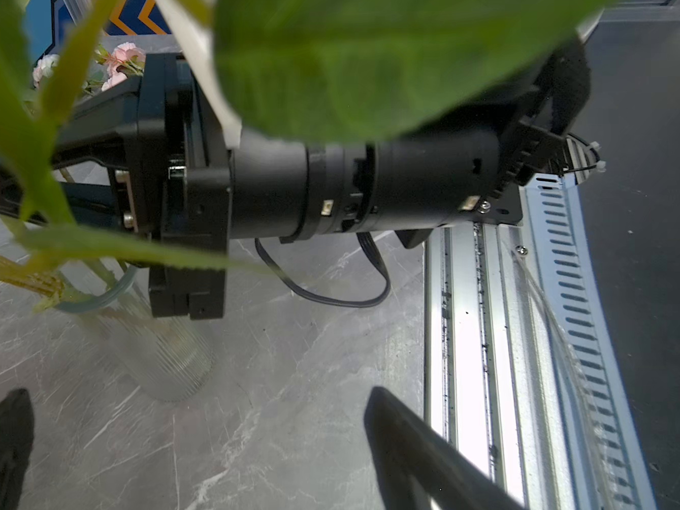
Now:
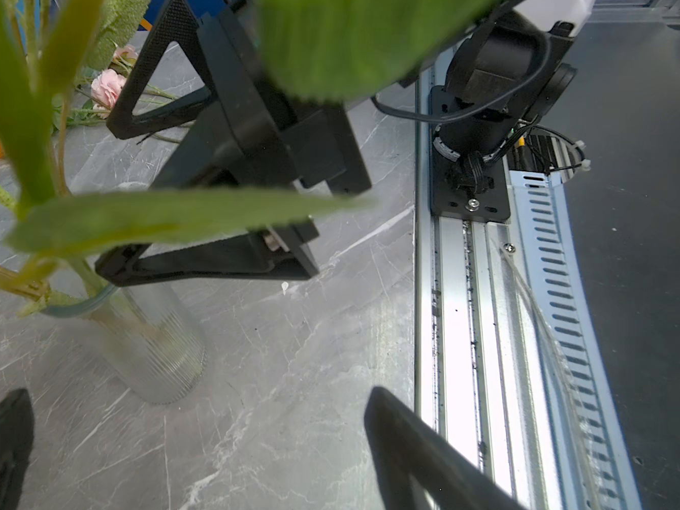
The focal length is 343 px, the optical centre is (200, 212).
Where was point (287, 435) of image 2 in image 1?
[295, 435]
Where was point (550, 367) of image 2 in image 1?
[563, 370]
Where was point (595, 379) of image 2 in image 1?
[610, 383]
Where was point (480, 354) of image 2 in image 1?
[491, 357]
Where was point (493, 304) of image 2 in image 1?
[505, 307]
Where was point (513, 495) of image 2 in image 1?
[524, 499]
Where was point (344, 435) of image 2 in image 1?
[352, 436]
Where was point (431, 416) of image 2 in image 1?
[440, 418]
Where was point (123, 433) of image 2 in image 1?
[133, 431]
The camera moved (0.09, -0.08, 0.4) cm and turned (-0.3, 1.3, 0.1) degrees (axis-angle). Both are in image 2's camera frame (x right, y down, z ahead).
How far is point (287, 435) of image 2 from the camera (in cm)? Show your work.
Match in image 1: (295, 435)
Lens distortion: small, but non-square pixels can throw off triangulation
Depth ~ 29.6 cm
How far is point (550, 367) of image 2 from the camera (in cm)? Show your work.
Match in image 1: (563, 370)
Lens distortion: small, but non-square pixels can throw off triangulation
Depth ~ 28.7 cm
